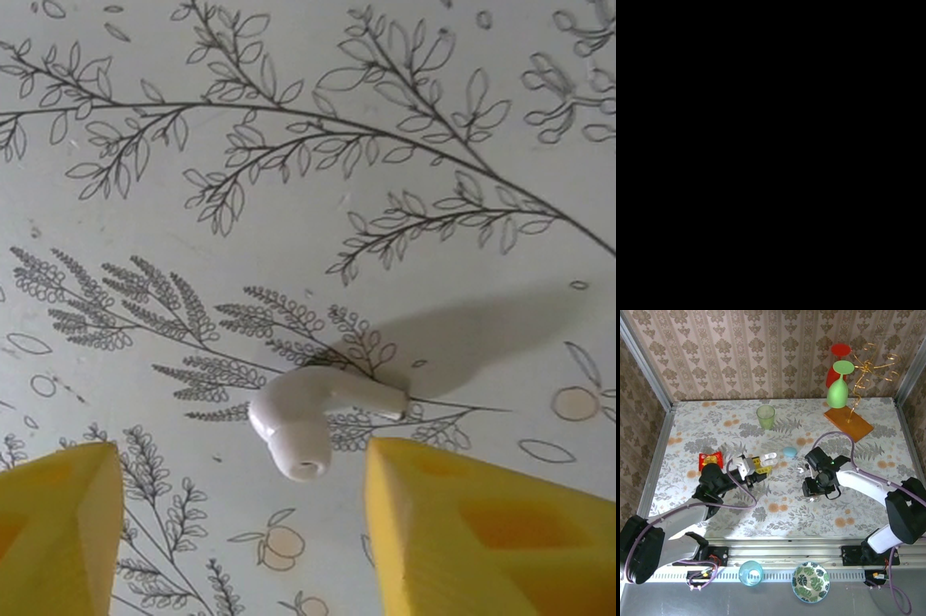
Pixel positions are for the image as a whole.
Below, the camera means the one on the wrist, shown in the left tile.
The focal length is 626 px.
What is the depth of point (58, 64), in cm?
12.7
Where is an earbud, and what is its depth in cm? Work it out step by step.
Position in the image: (315, 415)
Endpoints: (268, 447), (366, 378)
Size in the image = √((366 - 268)² + (447 - 378)²) = 120 px
Physical size ≈ 2.5 cm
Distance from the camera = focal length × physical size / size in the image = 626 × 2.5 / 120 = 13.0 cm
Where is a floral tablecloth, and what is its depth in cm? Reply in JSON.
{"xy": [202, 42], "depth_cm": 12.0}
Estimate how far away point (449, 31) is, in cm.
11.1
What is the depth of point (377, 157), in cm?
12.0
